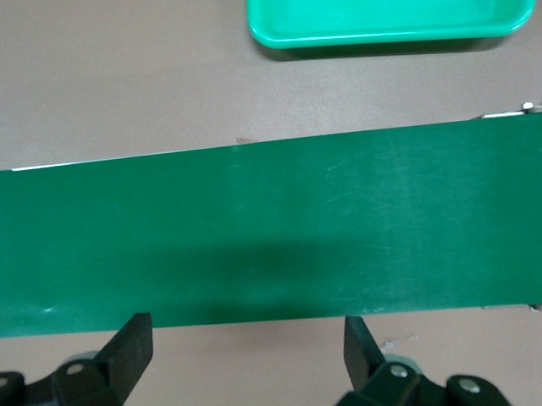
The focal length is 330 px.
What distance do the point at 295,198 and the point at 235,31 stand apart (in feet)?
0.619

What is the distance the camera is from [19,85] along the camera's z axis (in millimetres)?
348

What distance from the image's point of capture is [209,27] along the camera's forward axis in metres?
0.329

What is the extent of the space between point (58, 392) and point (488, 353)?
384 mm

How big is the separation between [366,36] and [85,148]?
304 mm

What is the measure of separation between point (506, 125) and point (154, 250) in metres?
0.298

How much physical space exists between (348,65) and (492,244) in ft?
0.678

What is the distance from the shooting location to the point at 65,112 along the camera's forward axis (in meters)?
0.346

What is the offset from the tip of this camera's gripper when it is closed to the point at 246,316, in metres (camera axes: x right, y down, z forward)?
(-0.011, 0.035, 0.111)

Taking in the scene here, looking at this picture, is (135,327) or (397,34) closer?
(135,327)

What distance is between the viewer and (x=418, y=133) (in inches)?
9.98

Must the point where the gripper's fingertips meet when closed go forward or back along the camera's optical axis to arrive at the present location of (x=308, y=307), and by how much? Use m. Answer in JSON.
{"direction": "forward", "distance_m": 0.106}

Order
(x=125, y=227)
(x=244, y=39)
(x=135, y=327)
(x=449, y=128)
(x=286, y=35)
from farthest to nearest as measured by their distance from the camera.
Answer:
(x=244, y=39) → (x=286, y=35) → (x=125, y=227) → (x=449, y=128) → (x=135, y=327)

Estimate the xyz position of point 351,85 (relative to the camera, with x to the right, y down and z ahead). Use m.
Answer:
(0.077, -0.117, 0.323)

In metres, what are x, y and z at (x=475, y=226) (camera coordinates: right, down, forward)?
(0.160, 0.017, 0.256)

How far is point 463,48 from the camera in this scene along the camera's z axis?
1.025 ft

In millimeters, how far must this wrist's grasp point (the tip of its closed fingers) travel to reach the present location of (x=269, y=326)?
197

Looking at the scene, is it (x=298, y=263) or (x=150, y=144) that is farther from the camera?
(x=150, y=144)

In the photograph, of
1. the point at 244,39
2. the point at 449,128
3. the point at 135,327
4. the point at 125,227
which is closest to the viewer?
the point at 135,327

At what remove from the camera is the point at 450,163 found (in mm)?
254

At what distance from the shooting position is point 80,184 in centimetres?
27.8

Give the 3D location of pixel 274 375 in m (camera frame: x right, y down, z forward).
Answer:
(0.002, 0.186, 0.352)

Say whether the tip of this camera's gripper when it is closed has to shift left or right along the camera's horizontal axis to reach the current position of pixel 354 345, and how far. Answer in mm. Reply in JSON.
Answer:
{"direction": "right", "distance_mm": 43}

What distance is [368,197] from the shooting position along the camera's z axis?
261 mm

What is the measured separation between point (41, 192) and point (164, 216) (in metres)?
0.112

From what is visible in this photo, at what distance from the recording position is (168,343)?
0.358m

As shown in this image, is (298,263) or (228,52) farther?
(228,52)
